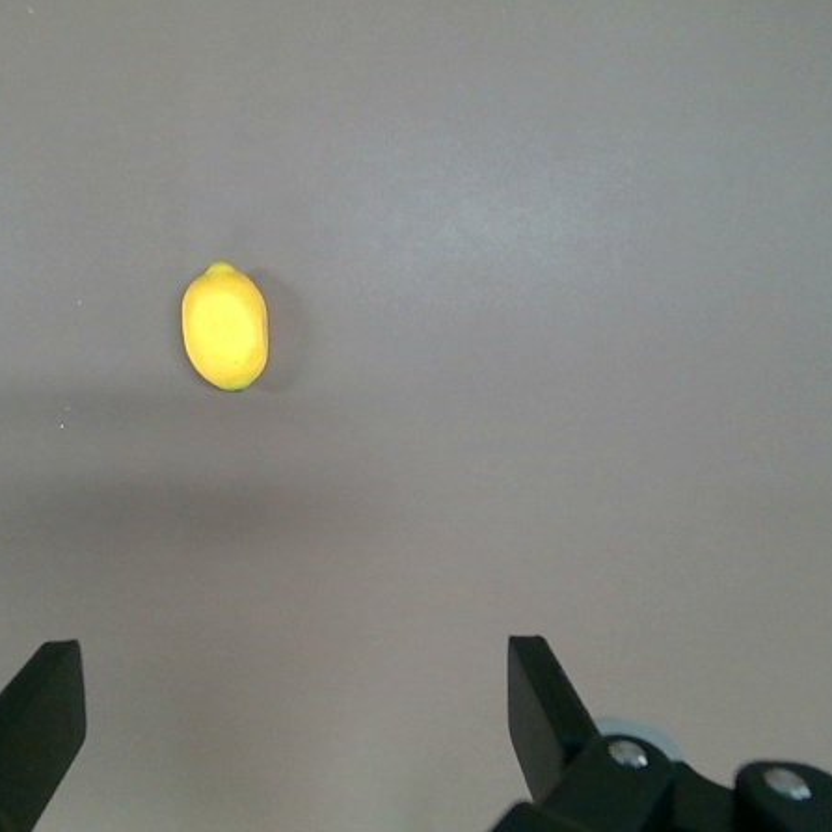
> How much is the width of the lemon?
59 mm
> Could you estimate how far the lemon is from the camera?
503 mm
> Let me know the length of the lemon.
92 mm
